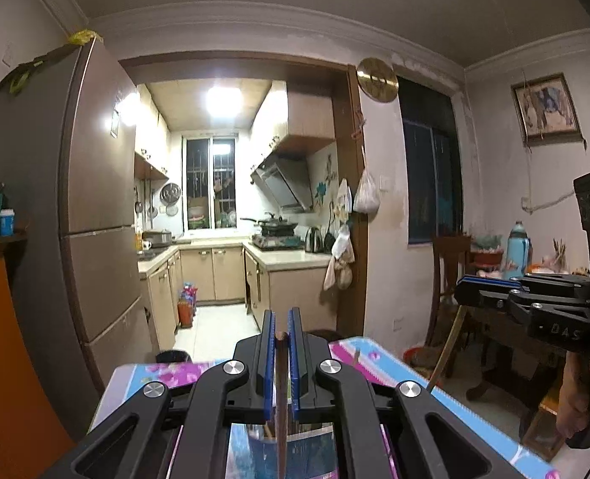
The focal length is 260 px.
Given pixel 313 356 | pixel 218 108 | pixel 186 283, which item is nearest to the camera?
pixel 313 356

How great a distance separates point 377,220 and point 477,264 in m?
1.001

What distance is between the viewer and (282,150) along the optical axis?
2113 millimetres

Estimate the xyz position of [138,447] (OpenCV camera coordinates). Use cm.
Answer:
(-3.6, 5.0, 3.8)

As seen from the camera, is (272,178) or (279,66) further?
(272,178)

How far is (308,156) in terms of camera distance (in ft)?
7.714

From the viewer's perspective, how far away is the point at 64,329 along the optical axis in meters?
0.548

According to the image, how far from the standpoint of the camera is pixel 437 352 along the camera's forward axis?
157.6 centimetres

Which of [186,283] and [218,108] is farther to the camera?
[186,283]

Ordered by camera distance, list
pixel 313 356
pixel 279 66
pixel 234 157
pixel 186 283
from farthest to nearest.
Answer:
pixel 234 157
pixel 186 283
pixel 279 66
pixel 313 356

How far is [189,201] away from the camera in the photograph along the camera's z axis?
3366 mm

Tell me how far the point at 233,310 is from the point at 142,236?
1374 millimetres

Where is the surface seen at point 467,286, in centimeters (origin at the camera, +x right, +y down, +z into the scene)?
(12.3, 3.2, 15.3)

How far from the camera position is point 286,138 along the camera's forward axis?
1771 millimetres

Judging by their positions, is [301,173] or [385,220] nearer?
[385,220]

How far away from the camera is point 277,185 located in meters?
2.644

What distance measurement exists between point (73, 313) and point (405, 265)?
185.0cm

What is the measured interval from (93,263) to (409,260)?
1806 millimetres

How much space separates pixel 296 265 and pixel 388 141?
1.042 m

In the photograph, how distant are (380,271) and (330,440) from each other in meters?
1.456

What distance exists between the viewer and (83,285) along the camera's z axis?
599 mm

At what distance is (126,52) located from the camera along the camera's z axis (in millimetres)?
1023

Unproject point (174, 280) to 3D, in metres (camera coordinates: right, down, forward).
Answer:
(-1.174, 0.393, 2.334)
